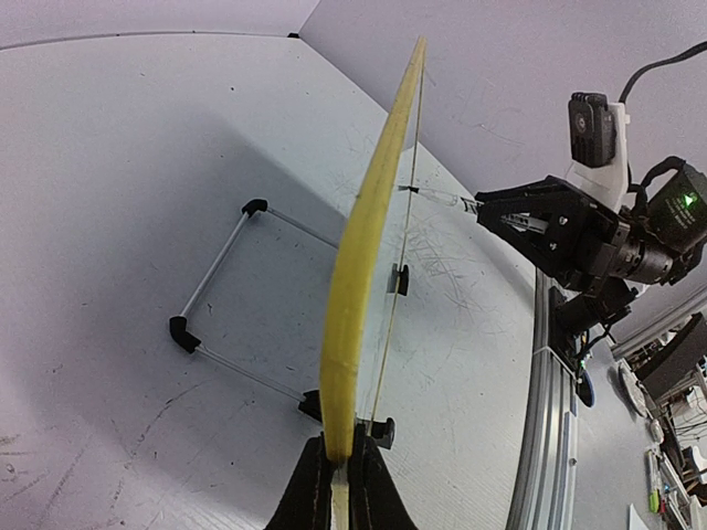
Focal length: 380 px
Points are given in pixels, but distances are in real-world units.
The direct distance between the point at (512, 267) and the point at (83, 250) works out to 25 in.
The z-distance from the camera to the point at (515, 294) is 22 in.
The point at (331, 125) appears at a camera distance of 21 in.
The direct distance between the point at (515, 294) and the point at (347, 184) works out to 13 in.
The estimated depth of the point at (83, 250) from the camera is 8 in.
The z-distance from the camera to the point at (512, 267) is 25 in.
